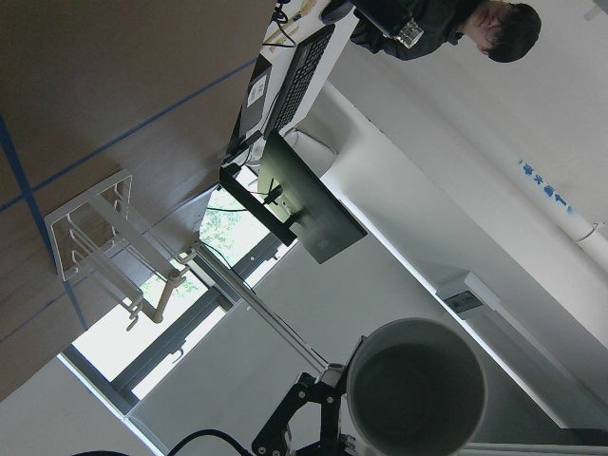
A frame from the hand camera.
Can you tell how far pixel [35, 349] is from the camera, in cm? ~96.7 cm.
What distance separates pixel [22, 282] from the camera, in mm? ~668 mm.
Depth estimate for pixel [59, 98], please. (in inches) ~16.9 in.
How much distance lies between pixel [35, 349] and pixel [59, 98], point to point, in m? ~0.751 m.
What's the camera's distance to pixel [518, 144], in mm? ~2561 mm.
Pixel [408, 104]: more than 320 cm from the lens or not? No.
